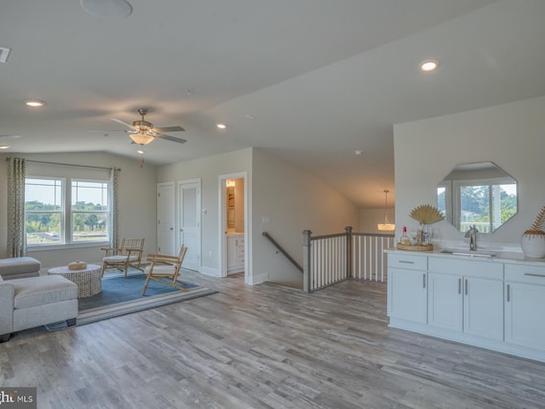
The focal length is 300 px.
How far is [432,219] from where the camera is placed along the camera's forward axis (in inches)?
148

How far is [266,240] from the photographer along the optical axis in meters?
6.11

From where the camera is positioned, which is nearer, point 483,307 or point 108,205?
point 483,307

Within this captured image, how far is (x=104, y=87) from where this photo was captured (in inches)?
127

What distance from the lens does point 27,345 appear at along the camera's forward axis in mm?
3280

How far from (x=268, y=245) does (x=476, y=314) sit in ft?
12.3

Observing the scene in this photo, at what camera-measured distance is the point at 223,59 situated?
2.83 m

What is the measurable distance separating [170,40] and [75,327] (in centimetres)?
352

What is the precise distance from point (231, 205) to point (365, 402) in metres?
6.10

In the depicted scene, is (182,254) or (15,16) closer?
(15,16)

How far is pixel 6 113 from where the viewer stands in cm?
362

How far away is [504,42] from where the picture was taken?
2.52 m

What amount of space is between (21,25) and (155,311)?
3.57m

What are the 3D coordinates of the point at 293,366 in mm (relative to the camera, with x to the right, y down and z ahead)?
(193, 1480, 2781)

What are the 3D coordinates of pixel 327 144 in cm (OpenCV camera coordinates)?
(95, -105, 530)

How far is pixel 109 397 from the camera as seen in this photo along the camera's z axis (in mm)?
2342

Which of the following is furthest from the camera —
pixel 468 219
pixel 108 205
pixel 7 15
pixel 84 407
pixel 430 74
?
pixel 108 205

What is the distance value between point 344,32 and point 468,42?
3.57 feet

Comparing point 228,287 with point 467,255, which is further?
point 228,287

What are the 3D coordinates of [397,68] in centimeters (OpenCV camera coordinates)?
(125, -137, 304)

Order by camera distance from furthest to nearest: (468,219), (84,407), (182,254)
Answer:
(182,254) → (468,219) → (84,407)

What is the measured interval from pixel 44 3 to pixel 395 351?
3.91m

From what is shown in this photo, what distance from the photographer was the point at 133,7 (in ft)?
6.31
